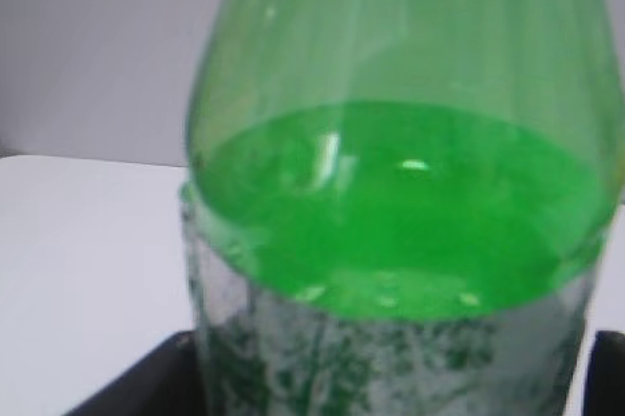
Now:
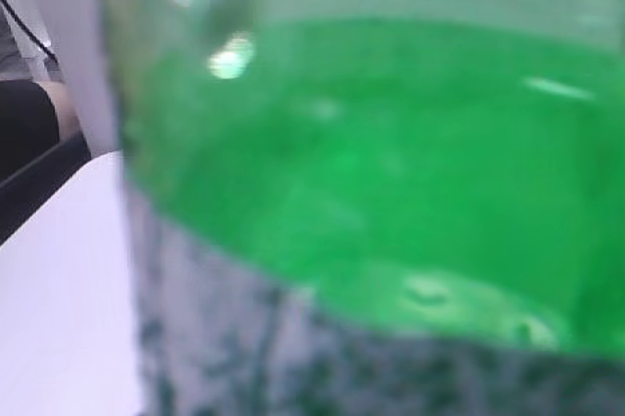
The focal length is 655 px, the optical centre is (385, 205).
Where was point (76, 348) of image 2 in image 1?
out of view
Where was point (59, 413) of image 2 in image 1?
out of view
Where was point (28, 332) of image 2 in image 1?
out of view
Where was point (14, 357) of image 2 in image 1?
out of view
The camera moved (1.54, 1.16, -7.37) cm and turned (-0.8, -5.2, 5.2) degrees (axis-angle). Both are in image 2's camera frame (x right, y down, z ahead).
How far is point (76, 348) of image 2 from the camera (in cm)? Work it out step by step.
Same point in image 1: out of view, so can't triangulate
Depth ~ 28.4 cm
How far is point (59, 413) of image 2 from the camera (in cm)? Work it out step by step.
Same point in image 1: out of view, so can't triangulate
Depth ~ 25.2 cm
